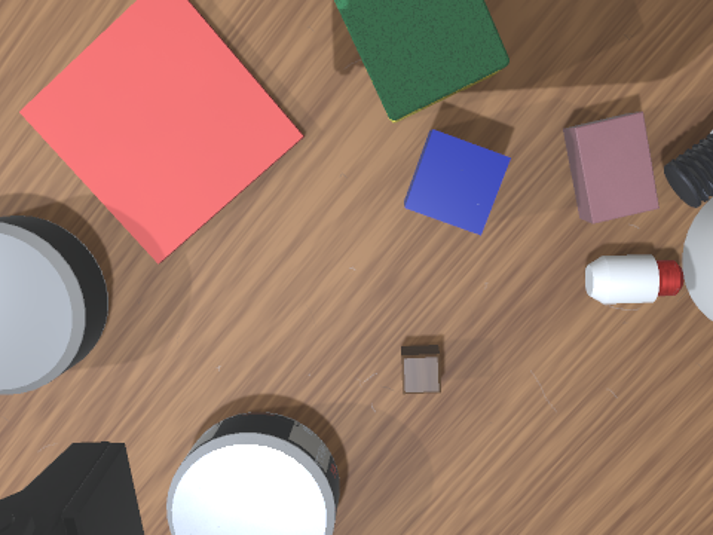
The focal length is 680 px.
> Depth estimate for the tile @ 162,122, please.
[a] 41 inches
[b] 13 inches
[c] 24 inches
b
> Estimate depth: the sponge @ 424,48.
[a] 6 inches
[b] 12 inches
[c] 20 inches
b
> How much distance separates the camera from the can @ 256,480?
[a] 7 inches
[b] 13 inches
b
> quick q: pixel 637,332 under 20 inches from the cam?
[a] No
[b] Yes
b
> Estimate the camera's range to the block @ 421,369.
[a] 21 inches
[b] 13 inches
b
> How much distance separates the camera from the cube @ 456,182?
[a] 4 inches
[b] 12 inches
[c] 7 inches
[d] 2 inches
b
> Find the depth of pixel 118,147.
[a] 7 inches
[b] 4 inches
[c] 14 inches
c
